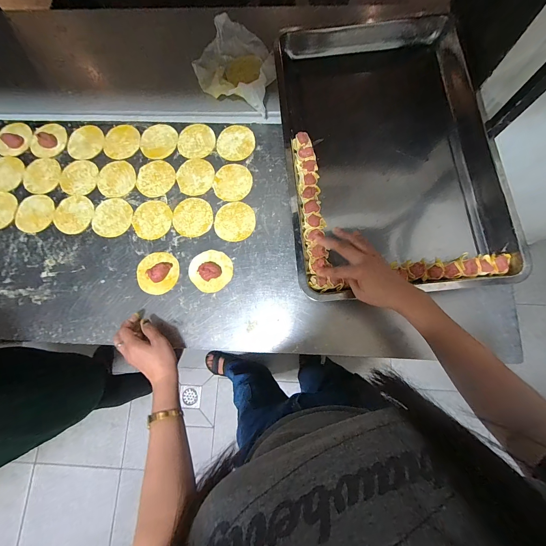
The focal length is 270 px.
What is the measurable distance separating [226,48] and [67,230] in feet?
1.707

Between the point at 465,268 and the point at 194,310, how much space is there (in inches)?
19.49

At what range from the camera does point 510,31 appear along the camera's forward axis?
452 mm

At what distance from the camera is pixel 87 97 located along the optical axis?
68.2 centimetres

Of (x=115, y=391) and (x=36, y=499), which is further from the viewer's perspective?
(x=36, y=499)

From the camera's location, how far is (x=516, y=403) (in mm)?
318

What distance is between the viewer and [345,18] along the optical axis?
71.6cm

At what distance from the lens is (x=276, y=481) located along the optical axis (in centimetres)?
19.9

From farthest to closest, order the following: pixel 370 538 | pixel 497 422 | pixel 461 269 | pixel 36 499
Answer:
pixel 36 499 → pixel 461 269 → pixel 497 422 → pixel 370 538

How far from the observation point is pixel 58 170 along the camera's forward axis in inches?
23.08

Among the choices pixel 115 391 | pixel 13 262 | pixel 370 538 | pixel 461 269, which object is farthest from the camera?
pixel 115 391

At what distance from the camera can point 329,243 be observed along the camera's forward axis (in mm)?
445

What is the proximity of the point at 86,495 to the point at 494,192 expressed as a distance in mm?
1871

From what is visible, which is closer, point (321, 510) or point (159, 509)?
point (321, 510)

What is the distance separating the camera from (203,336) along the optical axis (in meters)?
0.499

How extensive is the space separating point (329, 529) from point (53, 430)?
894 mm

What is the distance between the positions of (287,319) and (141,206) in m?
0.381

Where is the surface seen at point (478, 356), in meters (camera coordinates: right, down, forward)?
(0.268, 0.109, 0.349)

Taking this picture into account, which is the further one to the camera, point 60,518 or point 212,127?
point 60,518

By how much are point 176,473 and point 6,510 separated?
1503 millimetres

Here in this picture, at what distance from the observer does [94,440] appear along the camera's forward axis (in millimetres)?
1224

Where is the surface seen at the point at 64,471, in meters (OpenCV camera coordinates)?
(-0.935, 0.891, 1.228)

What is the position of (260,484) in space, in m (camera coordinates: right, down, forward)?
(-0.010, 0.156, 0.201)
